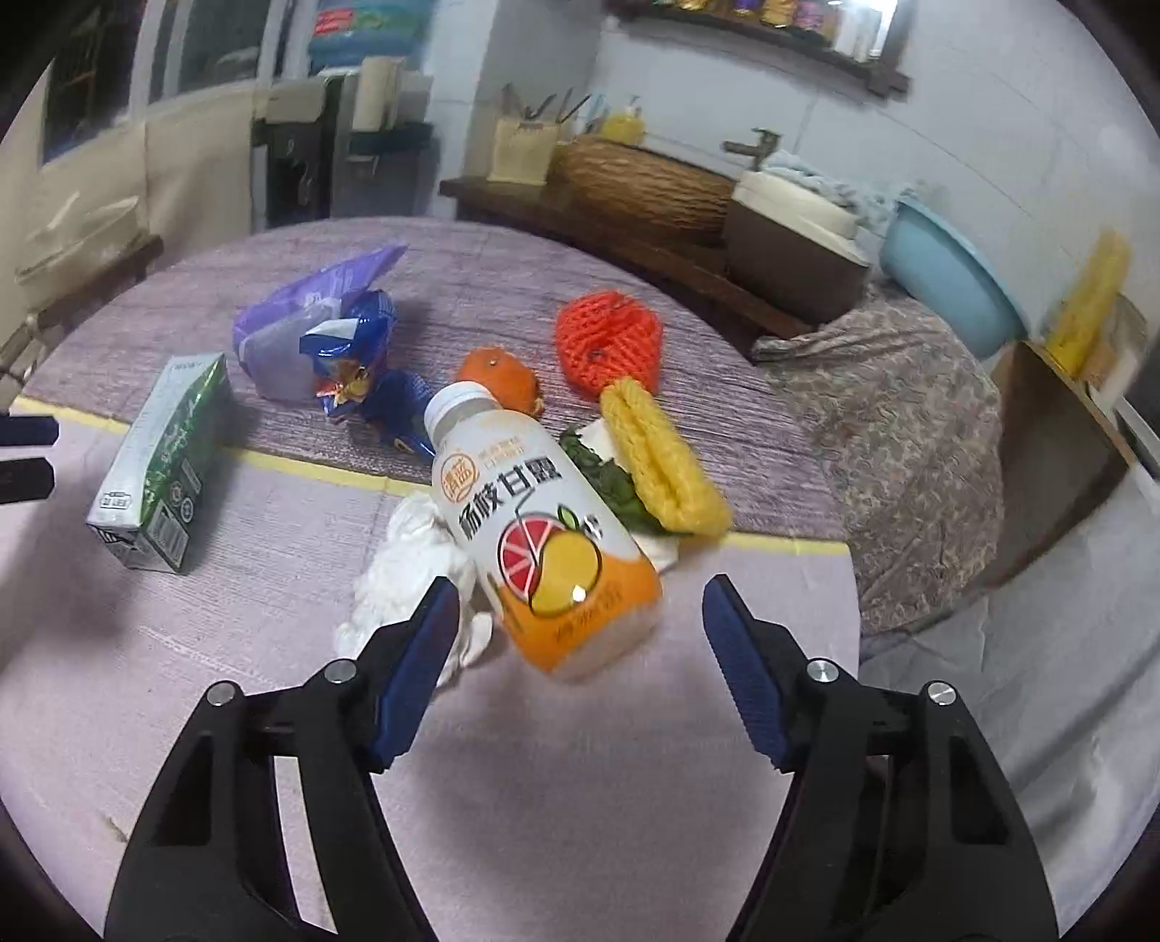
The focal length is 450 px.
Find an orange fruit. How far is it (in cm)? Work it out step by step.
Location: (501, 377)
Edges: (466, 355), (542, 399)
Apparent size = sqrt((542 - 466)^2 + (399 - 355)^2) = 88 px
Real size: about 5.7 cm
Distance from the camera = focal length * real size / apparent size = 450 * 5.7 / 88 = 29.1 cm
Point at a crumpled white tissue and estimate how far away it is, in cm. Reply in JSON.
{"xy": [409, 572], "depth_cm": 15.6}
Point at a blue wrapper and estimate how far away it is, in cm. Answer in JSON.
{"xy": [362, 361], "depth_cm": 17.4}
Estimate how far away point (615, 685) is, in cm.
17.9
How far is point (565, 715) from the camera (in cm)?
16.5
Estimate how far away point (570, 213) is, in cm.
70.4
